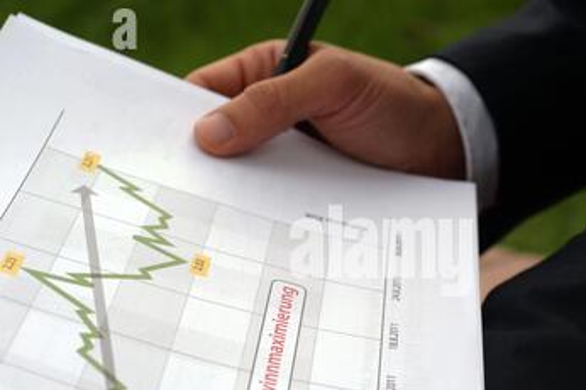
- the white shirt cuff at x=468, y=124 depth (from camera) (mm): 656
